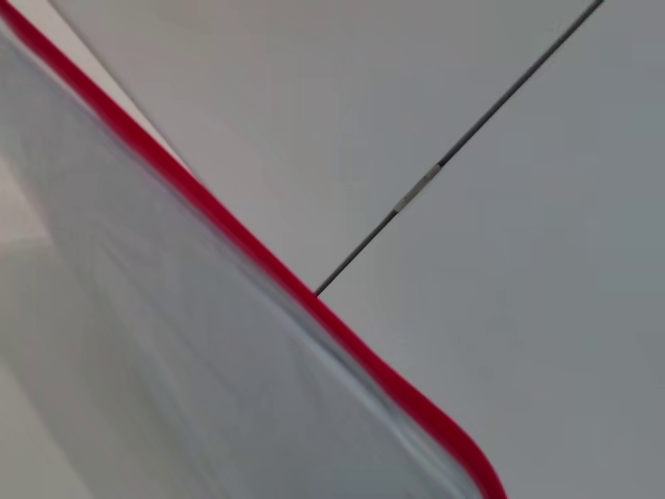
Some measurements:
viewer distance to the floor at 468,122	38.3cm.
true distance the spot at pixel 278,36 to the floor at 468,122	14.9cm.
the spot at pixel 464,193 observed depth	39.8cm.
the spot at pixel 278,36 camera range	43.8cm.
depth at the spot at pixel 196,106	49.7cm.
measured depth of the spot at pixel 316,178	45.4cm.
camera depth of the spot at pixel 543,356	39.9cm.
